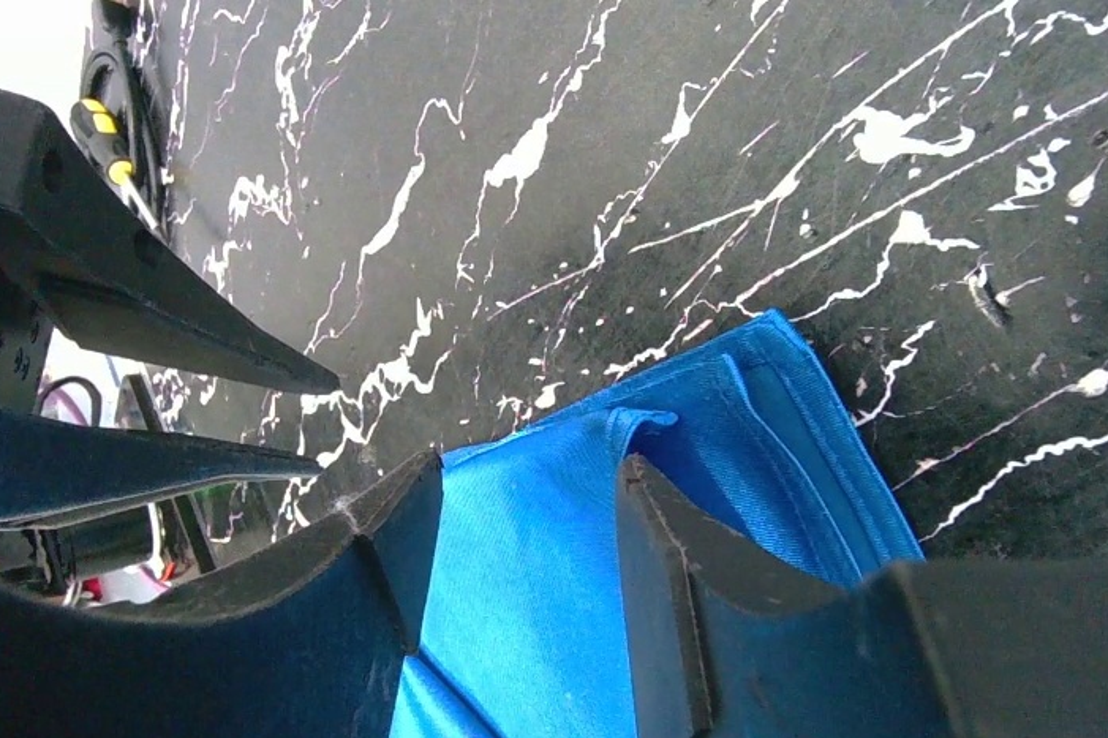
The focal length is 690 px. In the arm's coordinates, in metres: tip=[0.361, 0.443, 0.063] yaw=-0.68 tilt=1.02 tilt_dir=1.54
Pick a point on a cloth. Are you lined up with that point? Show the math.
Cloth: at (732, 414)
Spot straight below the gripper: (615, 444)
Gap right in the picture ≈ 0.031 m
Gap up in the picture ≈ 0.011 m
Picture right, in the arm's axes = (cos(yaw), sin(yaw)) = (cos(-0.68), sin(-0.68)) = (0.778, -0.629)
Picture up, in the arm's axes = (-sin(yaw), cos(yaw)) = (0.629, 0.778)
Move = gap right × picture right + gap up × picture up = 0.031 × (0.778, -0.629) + 0.011 × (0.629, 0.778) = (0.031, -0.011) m
Goal = tip + move = (0.361, 0.443) + (0.031, -0.011) = (0.392, 0.432) m
Length of the move = √(0.031² + (-0.011)²) = 0.033 m
Lined up (within 0.02 m)? 0.033 ≥ 0.02, so no
